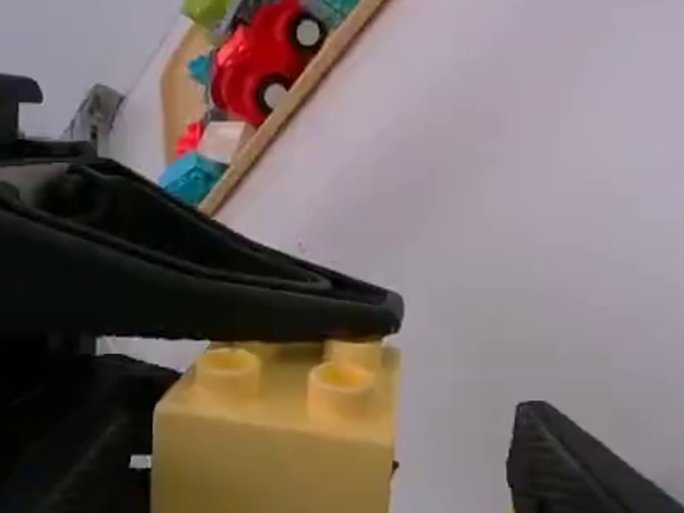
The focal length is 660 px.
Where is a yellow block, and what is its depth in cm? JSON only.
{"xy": [270, 497], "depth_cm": 8.6}
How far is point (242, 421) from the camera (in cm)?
8.5
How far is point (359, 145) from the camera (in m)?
0.37
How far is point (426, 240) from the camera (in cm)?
30.1
